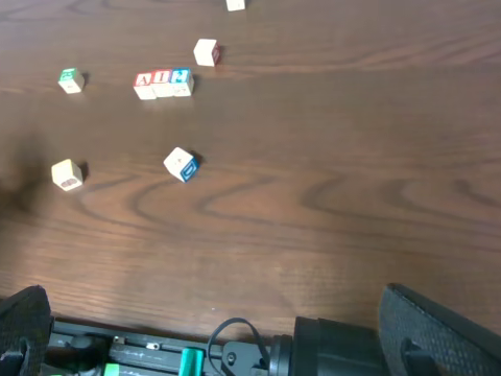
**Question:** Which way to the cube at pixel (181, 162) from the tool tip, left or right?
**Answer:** left

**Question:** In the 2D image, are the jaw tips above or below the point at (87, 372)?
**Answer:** above

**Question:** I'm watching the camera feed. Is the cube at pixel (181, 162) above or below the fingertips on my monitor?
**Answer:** above

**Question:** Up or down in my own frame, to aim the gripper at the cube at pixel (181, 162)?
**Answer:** down

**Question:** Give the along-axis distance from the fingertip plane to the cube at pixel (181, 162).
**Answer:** 353 mm

